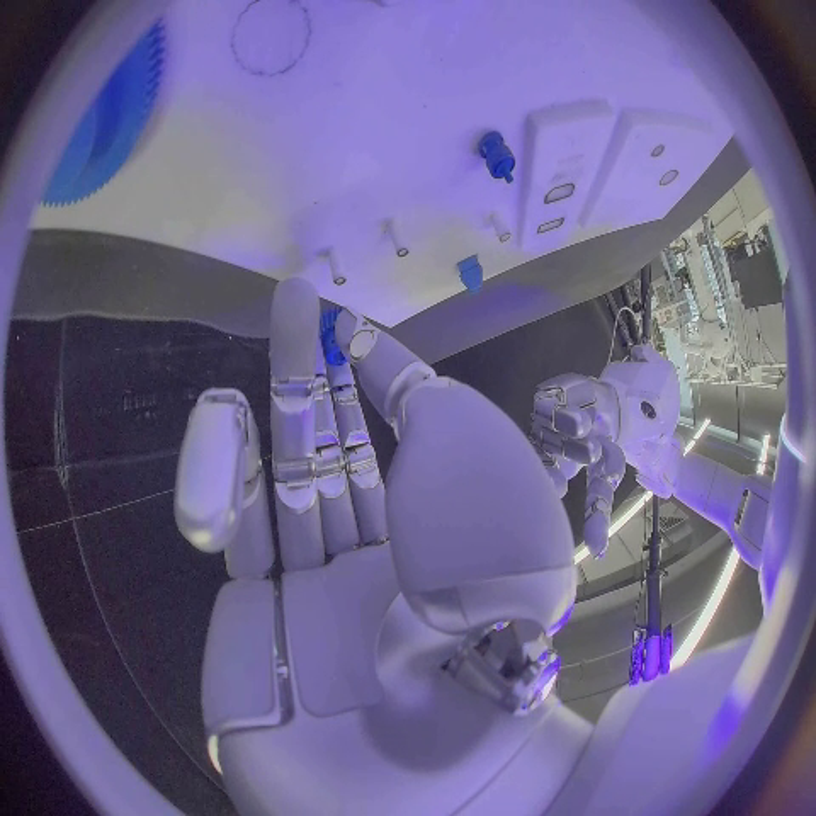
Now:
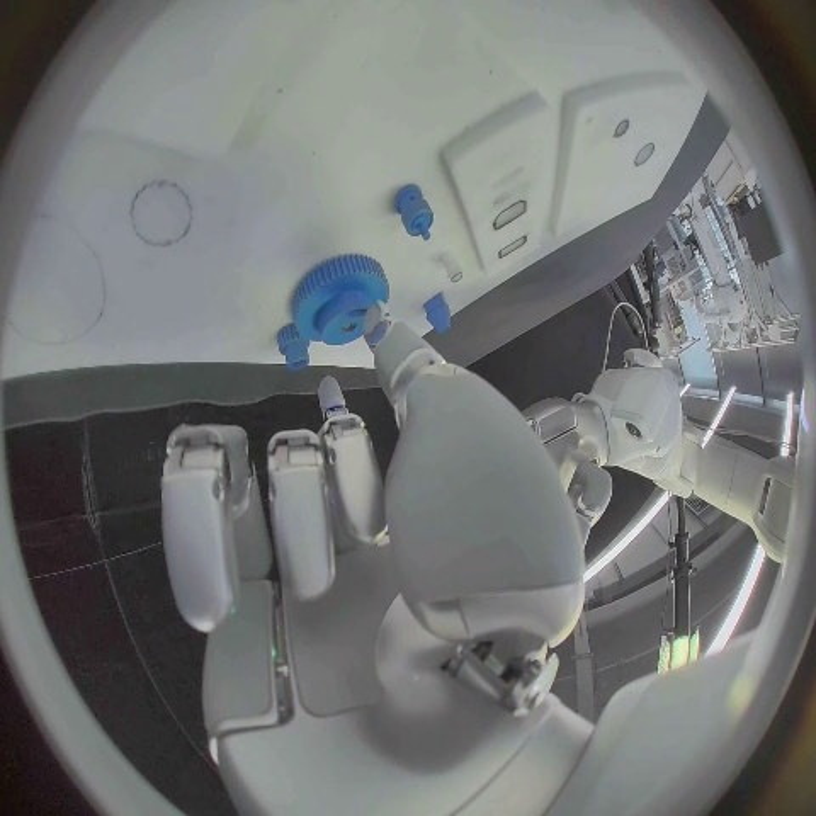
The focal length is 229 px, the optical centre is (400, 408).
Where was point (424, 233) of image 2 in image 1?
[506, 176]
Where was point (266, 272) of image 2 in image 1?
[341, 167]
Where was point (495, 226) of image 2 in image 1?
[545, 200]
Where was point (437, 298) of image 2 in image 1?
[472, 259]
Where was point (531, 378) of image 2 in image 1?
[527, 370]
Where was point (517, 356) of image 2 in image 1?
[515, 346]
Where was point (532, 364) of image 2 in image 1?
[529, 357]
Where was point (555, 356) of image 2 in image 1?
[551, 352]
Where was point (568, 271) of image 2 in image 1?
[582, 267]
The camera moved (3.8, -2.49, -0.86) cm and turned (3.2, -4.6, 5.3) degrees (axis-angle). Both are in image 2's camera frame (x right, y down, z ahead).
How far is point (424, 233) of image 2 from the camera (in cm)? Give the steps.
Match in image 1: (506, 176)
Lens distortion: too large to triangulate
Depth by eye ≈ 9.0 cm
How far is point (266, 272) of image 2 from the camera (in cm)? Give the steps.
Match in image 1: (341, 167)
Lens distortion: too large to triangulate
Depth by eye ≈ 9.2 cm
